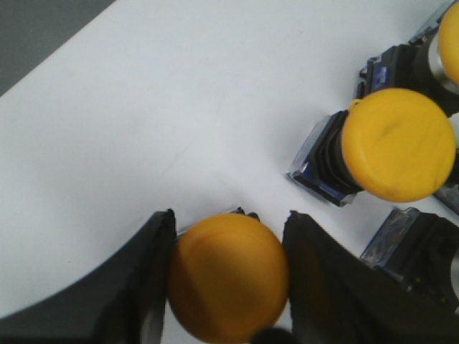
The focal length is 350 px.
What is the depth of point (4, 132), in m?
0.176
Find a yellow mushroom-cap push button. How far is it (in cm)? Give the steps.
Position in the image: (228, 286)
Edges: (168, 278), (287, 278)
Size in the image = 287 - 168 = 119 px
Physical size ≈ 3.7 cm
Depth = focal length × physical size / size in the image = 350 × 3.7 / 119 = 10.9 cm
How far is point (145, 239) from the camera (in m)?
0.100
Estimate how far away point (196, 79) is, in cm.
18.9
